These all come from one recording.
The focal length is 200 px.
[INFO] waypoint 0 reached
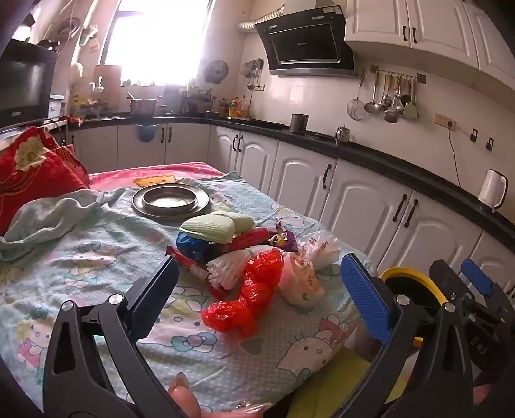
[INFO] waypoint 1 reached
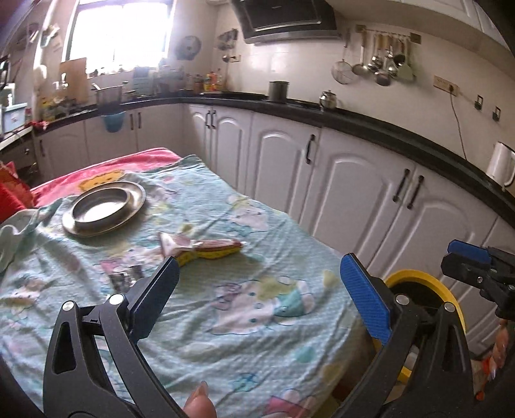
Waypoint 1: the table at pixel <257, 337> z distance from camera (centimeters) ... 18
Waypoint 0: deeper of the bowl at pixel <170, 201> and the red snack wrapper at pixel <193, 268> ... bowl
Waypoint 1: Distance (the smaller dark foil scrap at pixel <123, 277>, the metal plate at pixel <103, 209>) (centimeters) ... 21
